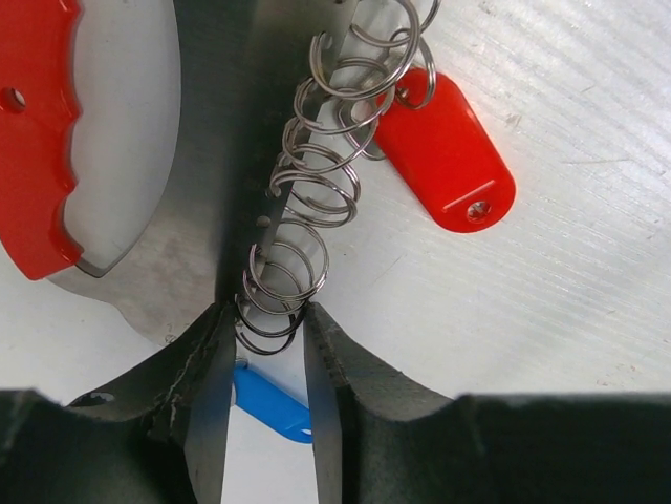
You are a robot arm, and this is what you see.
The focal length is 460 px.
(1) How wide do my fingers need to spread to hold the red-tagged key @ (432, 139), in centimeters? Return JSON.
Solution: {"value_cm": 2.1}
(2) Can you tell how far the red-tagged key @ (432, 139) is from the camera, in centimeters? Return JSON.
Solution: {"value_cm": 10.6}
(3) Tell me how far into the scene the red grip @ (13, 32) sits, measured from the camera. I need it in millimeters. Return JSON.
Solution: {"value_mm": 100}
